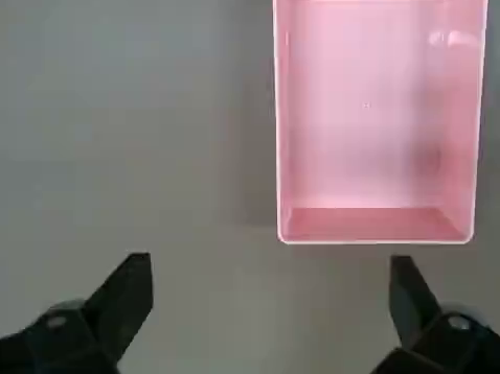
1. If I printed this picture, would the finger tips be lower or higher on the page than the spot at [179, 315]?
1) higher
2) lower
1
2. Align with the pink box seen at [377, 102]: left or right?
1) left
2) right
2
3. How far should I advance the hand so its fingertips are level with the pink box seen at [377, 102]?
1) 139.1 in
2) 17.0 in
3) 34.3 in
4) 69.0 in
2
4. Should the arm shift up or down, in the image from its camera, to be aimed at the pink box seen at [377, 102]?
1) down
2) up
2
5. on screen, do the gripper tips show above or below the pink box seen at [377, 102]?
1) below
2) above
1
